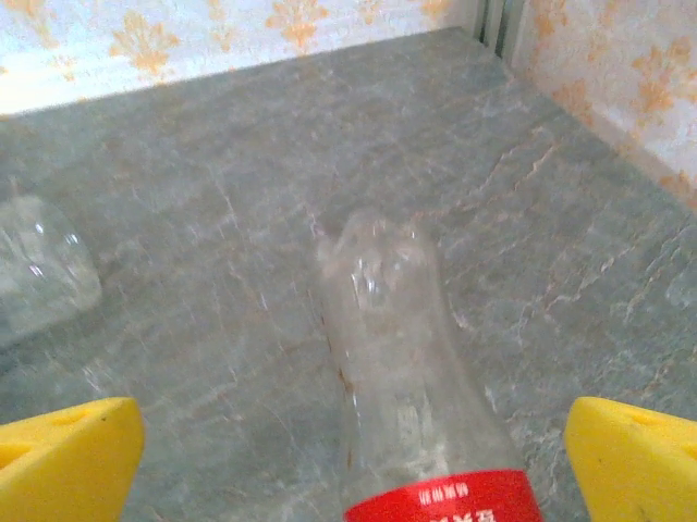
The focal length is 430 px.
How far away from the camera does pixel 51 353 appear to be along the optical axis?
0.222 meters

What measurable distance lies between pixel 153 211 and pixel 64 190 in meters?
0.079

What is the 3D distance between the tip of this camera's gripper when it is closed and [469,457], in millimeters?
53

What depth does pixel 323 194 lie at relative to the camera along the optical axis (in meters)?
0.290

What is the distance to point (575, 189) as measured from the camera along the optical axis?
0.917 feet

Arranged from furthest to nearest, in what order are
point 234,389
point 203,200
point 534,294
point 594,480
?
point 203,200, point 534,294, point 234,389, point 594,480

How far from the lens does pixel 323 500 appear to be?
0.560ft

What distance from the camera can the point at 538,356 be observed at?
20.6cm

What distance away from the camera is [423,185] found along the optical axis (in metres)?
0.290

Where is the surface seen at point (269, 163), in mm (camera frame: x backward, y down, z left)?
(-316, -70, 62)

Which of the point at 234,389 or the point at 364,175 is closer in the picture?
the point at 234,389

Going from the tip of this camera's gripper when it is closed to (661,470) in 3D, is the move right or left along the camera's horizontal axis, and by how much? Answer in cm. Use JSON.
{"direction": "right", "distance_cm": 4.9}

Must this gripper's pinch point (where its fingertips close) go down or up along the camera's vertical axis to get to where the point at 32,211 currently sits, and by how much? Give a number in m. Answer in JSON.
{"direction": "up", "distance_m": 0.057}

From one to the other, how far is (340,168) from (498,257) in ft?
0.423

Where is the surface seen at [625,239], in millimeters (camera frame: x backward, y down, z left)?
(-250, -10, -162)

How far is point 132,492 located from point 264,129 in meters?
0.264

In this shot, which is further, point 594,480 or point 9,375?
point 9,375

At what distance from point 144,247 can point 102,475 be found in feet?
0.694

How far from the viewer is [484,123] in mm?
334

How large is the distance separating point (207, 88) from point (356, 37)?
159 millimetres

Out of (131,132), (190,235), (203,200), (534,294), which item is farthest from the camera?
(131,132)

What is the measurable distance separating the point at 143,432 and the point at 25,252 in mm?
149

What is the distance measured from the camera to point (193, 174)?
313 millimetres

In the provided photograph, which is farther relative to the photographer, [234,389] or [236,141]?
[236,141]

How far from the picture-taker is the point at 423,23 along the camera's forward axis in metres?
0.443

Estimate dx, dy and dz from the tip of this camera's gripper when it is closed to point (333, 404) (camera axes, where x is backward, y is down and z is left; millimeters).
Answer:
(-103, 33, 9)

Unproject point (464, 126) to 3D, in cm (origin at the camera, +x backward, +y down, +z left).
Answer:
(-33.3, -10.3, -8.7)
